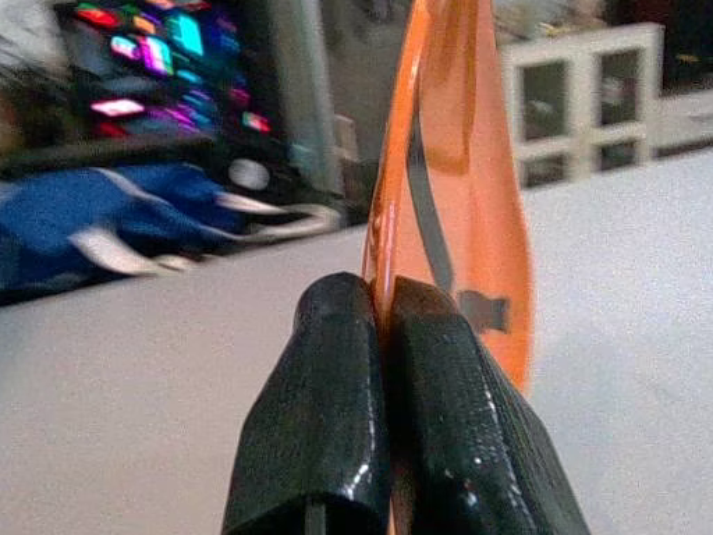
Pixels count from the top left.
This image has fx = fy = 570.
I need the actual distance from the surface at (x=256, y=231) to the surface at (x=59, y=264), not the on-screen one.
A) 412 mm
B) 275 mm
B)
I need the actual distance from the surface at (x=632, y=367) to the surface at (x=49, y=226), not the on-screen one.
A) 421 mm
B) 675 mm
B)
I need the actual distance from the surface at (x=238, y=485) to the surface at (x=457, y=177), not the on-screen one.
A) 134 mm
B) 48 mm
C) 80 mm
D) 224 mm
A)
